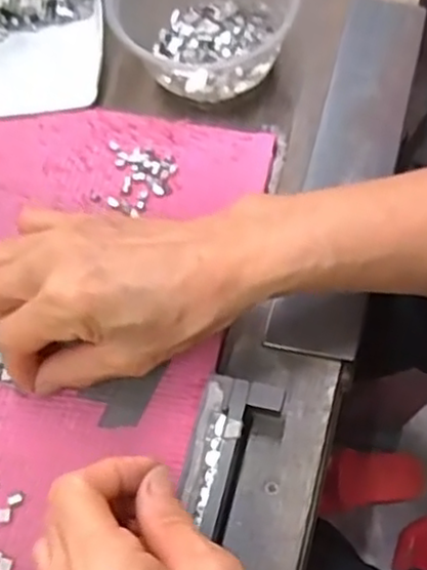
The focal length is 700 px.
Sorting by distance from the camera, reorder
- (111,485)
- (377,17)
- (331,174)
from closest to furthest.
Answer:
1. (111,485)
2. (331,174)
3. (377,17)

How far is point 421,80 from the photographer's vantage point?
1353mm

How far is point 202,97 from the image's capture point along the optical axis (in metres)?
0.44

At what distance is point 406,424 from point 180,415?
28.33 inches

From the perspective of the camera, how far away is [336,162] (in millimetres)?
419

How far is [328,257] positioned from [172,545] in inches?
5.53

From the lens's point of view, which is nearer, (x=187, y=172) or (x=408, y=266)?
(x=408, y=266)

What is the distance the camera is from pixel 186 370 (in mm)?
364

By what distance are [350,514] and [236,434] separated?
0.72m

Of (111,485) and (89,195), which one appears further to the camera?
(89,195)

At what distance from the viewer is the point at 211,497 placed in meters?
0.31

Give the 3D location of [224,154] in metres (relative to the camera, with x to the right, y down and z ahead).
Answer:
(0.008, -0.073, 0.424)

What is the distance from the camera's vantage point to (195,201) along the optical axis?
1.357ft

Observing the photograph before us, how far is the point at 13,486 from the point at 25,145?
20.1 centimetres

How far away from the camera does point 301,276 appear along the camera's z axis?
1.030ft

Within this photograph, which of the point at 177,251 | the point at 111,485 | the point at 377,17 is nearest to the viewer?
the point at 111,485

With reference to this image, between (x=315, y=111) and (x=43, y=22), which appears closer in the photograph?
(x=315, y=111)

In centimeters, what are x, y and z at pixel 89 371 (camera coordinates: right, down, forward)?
(-5.8, 4.2, 33.8)

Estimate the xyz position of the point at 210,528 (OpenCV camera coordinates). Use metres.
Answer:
(-0.002, 0.110, 0.308)

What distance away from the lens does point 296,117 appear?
1.449ft

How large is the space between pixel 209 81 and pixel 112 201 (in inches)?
3.72

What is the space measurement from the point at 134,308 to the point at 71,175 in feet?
0.49

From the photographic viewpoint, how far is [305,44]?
1.541 feet
